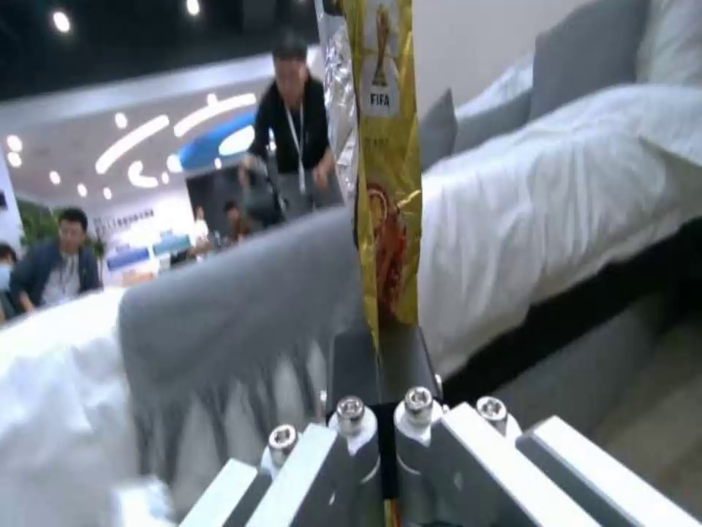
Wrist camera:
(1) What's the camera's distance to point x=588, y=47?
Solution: Looks like 112.3 centimetres.
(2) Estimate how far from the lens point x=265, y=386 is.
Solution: About 51.6 centimetres.
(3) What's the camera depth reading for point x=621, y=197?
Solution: Estimated at 80.1 centimetres.
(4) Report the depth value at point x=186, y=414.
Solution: It's 48.4 centimetres away.
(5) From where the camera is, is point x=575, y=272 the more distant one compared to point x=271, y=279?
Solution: yes
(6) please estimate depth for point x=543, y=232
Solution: Looks like 71.8 centimetres.
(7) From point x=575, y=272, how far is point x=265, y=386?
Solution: It comes to 66.8 centimetres.
